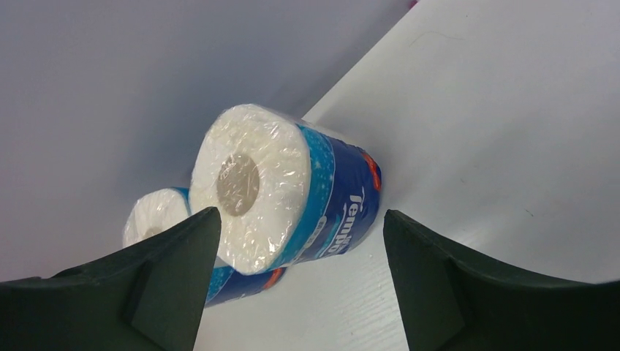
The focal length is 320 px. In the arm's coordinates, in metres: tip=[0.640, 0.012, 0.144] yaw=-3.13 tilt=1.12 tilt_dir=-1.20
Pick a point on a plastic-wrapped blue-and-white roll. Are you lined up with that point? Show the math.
Plastic-wrapped blue-and-white roll: at (160, 211)
Going straight down, the gripper lands at: (397, 214)
Offset right in the image ≈ -0.152 m
Offset up in the image ≈ 0.002 m
Image right, in the arm's axes = (cos(yaw), sin(yaw)) = (cos(-3.13), sin(-3.13)) = (-1.000, -0.012)
Image up, in the arm's axes = (-sin(yaw), cos(yaw)) = (0.012, -1.000)
Move = offset right × image right + offset up × image up = -0.152 × (-1.000, -0.012) + 0.002 × (0.012, -1.000) = (0.152, 0.000) m
New position = tip + move = (0.640, 0.012) + (0.152, 0.000) = (0.792, 0.012) m
Length of the move = √(0.152² + 0.000²) = 0.152 m
Lined up (within 0.02 m)? 0.152 ≥ 0.02, so no
